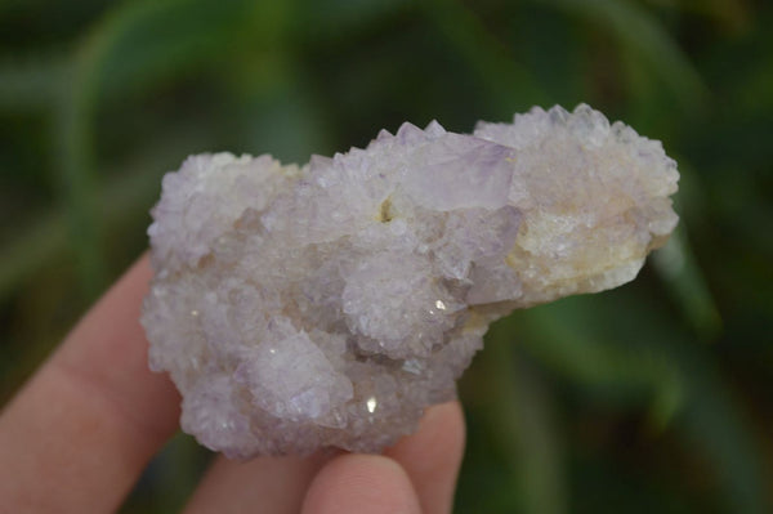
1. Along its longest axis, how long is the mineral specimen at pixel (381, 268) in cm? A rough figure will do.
7
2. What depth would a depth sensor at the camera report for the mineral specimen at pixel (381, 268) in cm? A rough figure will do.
15
